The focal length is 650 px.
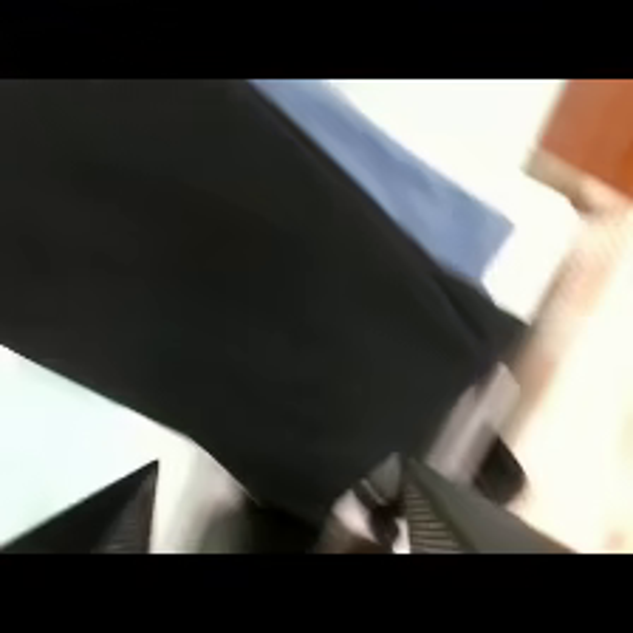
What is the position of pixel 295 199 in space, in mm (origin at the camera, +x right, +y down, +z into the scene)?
(11, -86, 364)

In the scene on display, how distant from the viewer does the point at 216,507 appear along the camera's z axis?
1.482 ft

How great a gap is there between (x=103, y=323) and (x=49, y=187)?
0.08m

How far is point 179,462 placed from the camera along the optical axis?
43.9 cm

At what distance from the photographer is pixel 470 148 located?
15.44 inches

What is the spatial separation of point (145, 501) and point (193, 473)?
10.63 inches

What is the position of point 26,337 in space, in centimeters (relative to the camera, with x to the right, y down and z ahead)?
(-14.7, -0.8, 38.3)

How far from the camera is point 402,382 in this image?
408 mm

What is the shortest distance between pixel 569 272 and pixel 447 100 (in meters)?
0.14

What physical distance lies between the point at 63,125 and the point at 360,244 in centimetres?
17.4

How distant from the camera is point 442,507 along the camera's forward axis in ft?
0.52

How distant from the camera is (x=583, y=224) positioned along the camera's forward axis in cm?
41.9

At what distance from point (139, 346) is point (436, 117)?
0.731 ft

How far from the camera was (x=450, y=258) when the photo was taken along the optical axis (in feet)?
1.36

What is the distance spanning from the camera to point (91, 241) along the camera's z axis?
0.36 metres

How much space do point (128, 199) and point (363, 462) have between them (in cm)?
21.9

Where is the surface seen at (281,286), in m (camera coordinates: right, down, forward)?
(0.004, -0.038, 0.379)

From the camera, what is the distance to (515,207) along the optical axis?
1.338ft
